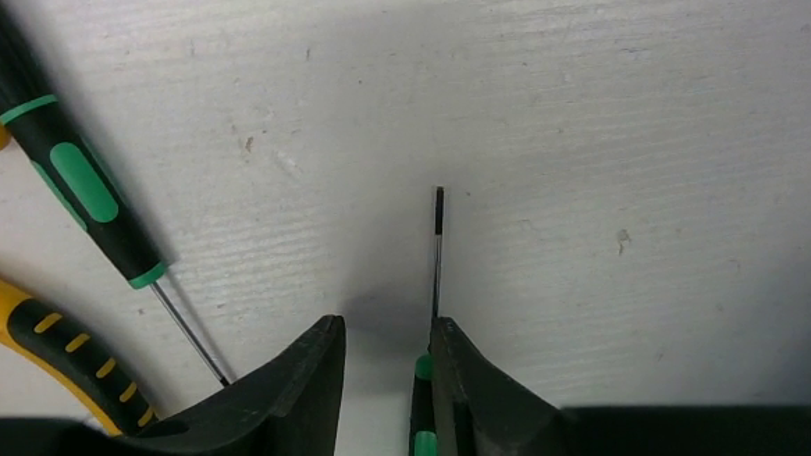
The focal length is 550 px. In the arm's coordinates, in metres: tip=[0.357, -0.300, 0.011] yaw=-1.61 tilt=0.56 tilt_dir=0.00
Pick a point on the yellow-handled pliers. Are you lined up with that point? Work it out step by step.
Yellow-handled pliers: pixel (0, 310)
Spot straight below the gripper: (386, 322)
Gap right in the image ≈ -0.102 m
Gap up in the image ≈ 0.008 m
Image right, in the arm's axes = (cos(yaw), sin(yaw)) = (cos(-1.61), sin(-1.61)) = (-0.039, -0.999)
Image up, in the arm's axes = (-sin(yaw), cos(yaw)) = (0.999, -0.039)
Move = gap right * image right + gap up * image up = -0.102 * (-0.039, -0.999) + 0.008 * (0.999, -0.039) = (0.012, 0.102) m
New position = tip + move = (0.357, -0.300) + (0.012, 0.102) = (0.369, -0.198) m
Distance to move = sqrt(0.012^2 + 0.102^2) = 0.103 m
Lined up (within 0.02 m)? 0.103 >= 0.02, so no
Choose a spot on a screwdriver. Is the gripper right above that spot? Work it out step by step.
Screwdriver: pixel (0, 67)
Spot straight below the gripper: (386, 322)
Gap right in the image ≈ -0.085 m
Gap up in the image ≈ 0.069 m
Image right, in the arm's axes = (cos(yaw), sin(yaw)) = (cos(-1.61), sin(-1.61)) = (-0.039, -0.999)
Image up, in the arm's axes = (-sin(yaw), cos(yaw)) = (0.999, -0.039)
Move = gap right * image right + gap up * image up = -0.085 * (-0.039, -0.999) + 0.069 * (0.999, -0.039) = (0.072, 0.082) m
New position = tip + move = (0.357, -0.300) + (0.072, 0.082) = (0.429, -0.218) m
Distance to move = sqrt(0.072^2 + 0.082^2) = 0.109 m
Lined up (within 0.02 m)? 0.109 >= 0.02, so no
